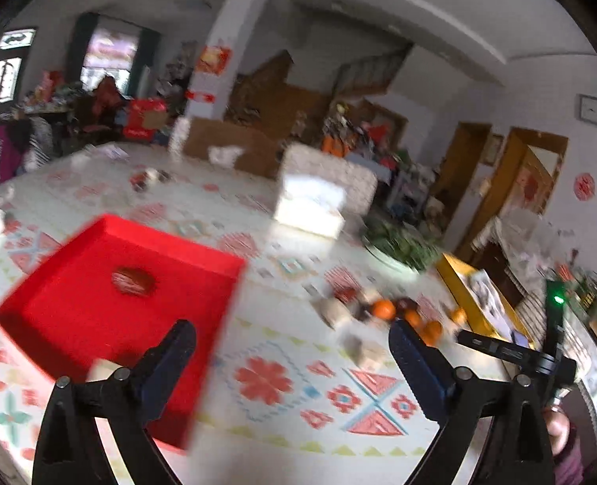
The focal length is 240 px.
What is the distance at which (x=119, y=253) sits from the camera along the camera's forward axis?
0.26 meters

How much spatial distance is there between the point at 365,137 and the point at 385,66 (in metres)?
2.38

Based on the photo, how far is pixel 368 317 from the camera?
311mm

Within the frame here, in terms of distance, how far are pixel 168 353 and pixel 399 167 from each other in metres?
4.37

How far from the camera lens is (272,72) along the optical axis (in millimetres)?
3594

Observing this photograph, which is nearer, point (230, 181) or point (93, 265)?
point (93, 265)

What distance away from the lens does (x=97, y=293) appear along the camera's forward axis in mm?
197

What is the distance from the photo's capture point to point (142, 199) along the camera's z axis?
0.41m

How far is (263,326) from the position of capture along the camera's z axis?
26.0 centimetres

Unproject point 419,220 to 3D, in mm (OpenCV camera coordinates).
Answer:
(1944, -363, 3574)

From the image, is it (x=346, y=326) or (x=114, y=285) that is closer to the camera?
(x=114, y=285)

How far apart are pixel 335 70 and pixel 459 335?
511.2 centimetres

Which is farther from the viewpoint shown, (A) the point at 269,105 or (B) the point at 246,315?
(A) the point at 269,105

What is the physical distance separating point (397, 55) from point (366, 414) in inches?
210.65

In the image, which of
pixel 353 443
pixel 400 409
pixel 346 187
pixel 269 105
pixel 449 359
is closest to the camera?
pixel 353 443

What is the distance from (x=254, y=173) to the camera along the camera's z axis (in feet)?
3.12

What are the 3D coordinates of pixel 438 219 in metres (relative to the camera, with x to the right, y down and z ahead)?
(2.108, -0.363, 3.234)

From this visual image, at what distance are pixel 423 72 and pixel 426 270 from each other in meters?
4.48

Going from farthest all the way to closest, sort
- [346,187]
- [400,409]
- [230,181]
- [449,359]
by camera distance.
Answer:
[346,187], [230,181], [449,359], [400,409]

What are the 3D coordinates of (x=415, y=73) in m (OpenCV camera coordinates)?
(2.147, -3.090, 3.254)

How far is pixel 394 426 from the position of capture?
185 millimetres

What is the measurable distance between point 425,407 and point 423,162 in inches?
197.74

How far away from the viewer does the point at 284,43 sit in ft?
11.99
